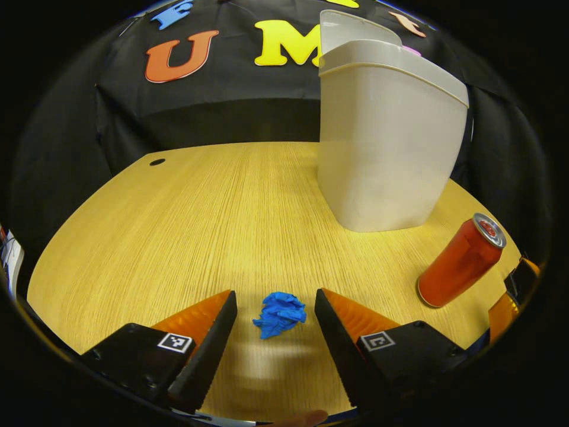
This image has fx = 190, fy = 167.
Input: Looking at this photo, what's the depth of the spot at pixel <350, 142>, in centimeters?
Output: Seen from the camera, the spot at pixel <350, 142> lies at a depth of 18.6 centimeters.
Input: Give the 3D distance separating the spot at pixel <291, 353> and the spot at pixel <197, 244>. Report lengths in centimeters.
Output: distance from the spot at pixel <291, 353> to the spot at pixel <197, 244> is roughly 17.4 centimeters
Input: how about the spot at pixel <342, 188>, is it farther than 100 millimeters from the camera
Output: Yes.
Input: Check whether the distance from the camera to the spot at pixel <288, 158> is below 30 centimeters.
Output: No.
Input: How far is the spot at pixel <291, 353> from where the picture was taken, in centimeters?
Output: From the viewpoint of this photo, the spot at pixel <291, 353> is 11.5 centimeters away.
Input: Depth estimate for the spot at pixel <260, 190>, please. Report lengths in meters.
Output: The spot at pixel <260, 190> lies at roughly 0.327 meters from the camera.
